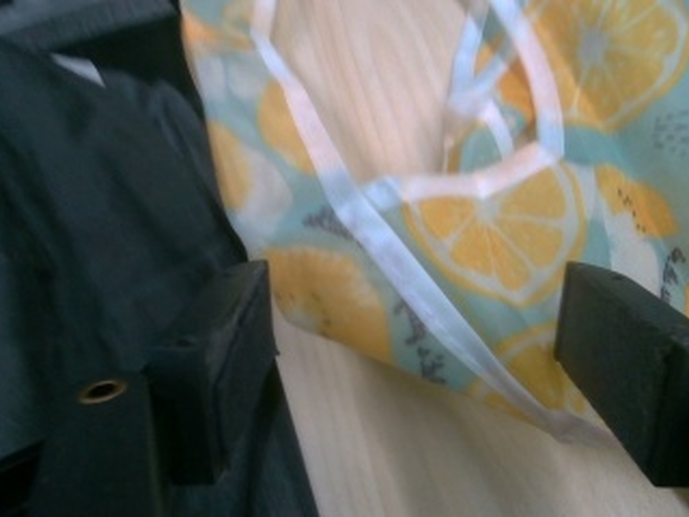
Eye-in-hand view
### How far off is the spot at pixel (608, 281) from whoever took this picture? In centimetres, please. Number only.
8.4

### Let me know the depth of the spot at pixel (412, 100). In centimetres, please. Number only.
16.1

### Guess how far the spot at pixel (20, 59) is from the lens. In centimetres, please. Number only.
24.2

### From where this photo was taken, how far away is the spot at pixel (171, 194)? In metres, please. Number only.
0.225

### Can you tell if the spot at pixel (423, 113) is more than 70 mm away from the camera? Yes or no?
Yes

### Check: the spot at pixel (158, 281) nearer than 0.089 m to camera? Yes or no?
No

